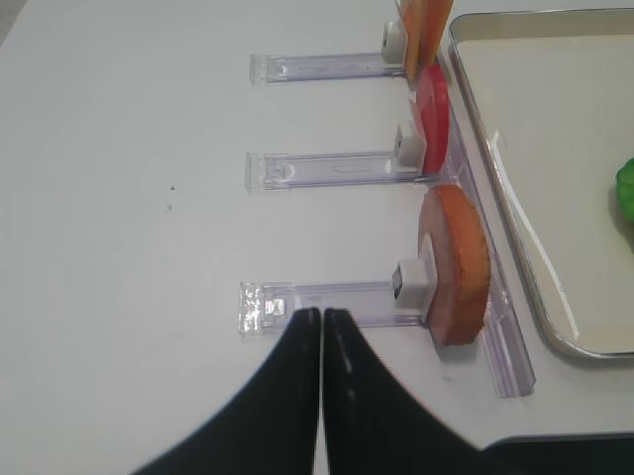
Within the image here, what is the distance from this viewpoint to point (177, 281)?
1.107 feet

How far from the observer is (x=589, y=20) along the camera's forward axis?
46.2 cm

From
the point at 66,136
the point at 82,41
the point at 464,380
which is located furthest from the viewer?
the point at 82,41

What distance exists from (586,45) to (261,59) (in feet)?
1.01

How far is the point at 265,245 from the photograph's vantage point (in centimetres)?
35.1

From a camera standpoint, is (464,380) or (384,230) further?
(384,230)

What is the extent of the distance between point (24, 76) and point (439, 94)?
393 millimetres

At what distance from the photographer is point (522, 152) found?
1.257 feet

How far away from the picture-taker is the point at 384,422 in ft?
0.23

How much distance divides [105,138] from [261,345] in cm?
23.8

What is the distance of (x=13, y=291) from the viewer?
337mm

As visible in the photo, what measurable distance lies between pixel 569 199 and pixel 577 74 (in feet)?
0.48

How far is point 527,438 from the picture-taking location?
10.52 inches

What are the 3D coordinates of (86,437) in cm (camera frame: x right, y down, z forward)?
(-13.3, 12.8, 28.0)

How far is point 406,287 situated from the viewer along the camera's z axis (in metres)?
0.28

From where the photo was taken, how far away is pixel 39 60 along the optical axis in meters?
0.48

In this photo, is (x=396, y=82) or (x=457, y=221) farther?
(x=396, y=82)

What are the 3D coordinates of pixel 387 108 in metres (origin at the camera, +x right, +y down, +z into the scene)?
(0.062, -0.095, 0.432)

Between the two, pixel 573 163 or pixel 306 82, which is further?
pixel 306 82

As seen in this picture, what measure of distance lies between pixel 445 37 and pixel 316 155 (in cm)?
19.0

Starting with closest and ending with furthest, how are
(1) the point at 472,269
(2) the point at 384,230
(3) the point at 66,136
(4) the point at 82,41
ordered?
1. (1) the point at 472,269
2. (2) the point at 384,230
3. (3) the point at 66,136
4. (4) the point at 82,41

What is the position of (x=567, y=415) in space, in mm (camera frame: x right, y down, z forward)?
(140, 112, 275)

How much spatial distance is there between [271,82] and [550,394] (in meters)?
0.34
